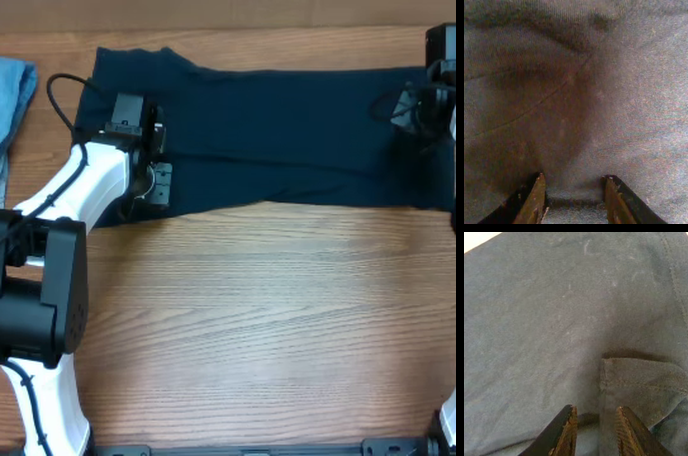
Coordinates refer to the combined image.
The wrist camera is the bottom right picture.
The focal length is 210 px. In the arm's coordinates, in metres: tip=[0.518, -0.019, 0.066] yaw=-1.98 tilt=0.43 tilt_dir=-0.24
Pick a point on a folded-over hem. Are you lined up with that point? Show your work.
Folded-over hem: at (649, 377)
Going straight down, the gripper lands at: (602, 385)
Error right in the image ≈ 0.035 m
Error up in the image ≈ 0.007 m
Image right, in the arm's axes = (cos(yaw), sin(yaw)) = (cos(-1.98), sin(-1.98)) = (-0.398, -0.917)
Image up, in the arm's axes = (-sin(yaw), cos(yaw)) = (0.917, -0.398)
Move = error right × image right + error up × image up = 0.035 × (-0.398, -0.917) + 0.007 × (0.917, -0.398) = (-0.008, -0.035) m
Target = tip + move = (0.518, -0.019) + (-0.008, -0.035) = (0.510, -0.054) m
Distance to move = √((-0.008)² + (-0.035)²) = 0.036 m
Lined up (within 0.02 m)? 0.036 ≥ 0.02, so no
